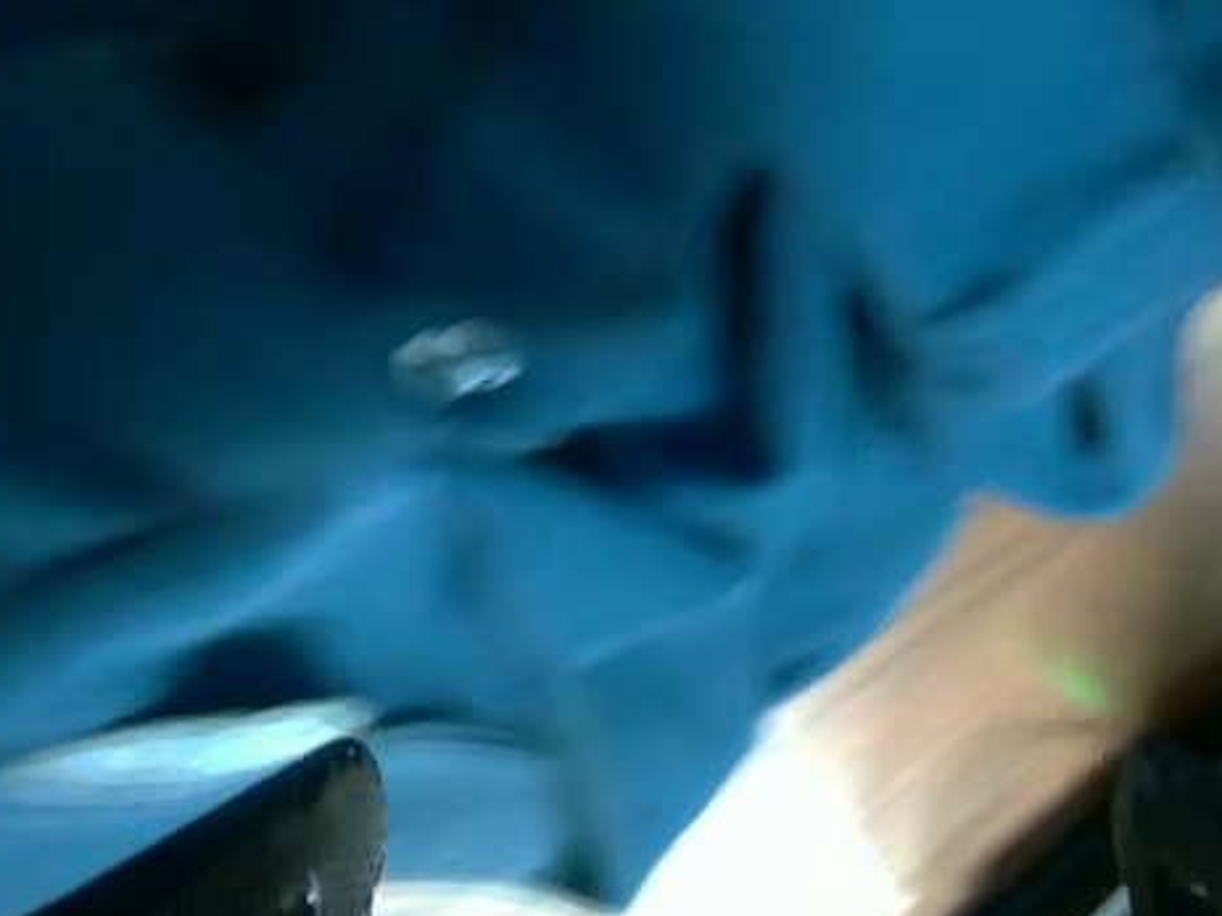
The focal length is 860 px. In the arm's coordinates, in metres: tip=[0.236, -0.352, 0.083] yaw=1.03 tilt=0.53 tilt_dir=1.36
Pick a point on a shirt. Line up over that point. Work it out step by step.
Shirt: at (542, 397)
Where the gripper would land: (565, 596)
Error right in the picture: about -0.004 m
Error up in the picture: about 0.034 m
Picture right, in the arm's axes = (cos(yaw), sin(yaw)) = (cos(1.03), sin(1.03)) = (0.515, 0.857)
Picture up, in the arm's axes = (-sin(yaw), cos(yaw)) = (-0.857, 0.515)
Move = error right * picture right + error up * picture up = -0.004 * (0.515, 0.857) + 0.034 * (-0.857, 0.515) = (-0.031, 0.014) m
Goal = tip + move = (0.236, -0.352) + (-0.031, 0.014) = (0.205, -0.338) m
Length of the move = sqrt((-0.031)^2 + 0.014^2) = 0.034 m
Lined up before moving (within 0.02 m)? 0.034 >= 0.02, so no
